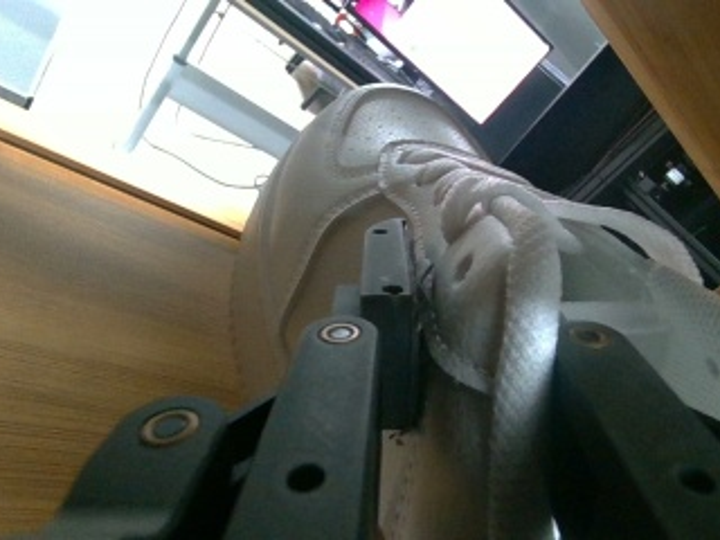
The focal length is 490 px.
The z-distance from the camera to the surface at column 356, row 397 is 6.6 cm.
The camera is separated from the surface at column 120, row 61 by 195.0 cm.
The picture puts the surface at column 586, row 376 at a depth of 6.7 cm.
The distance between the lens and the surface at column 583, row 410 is 6.3 cm.
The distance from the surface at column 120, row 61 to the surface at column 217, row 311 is 212.1 cm.
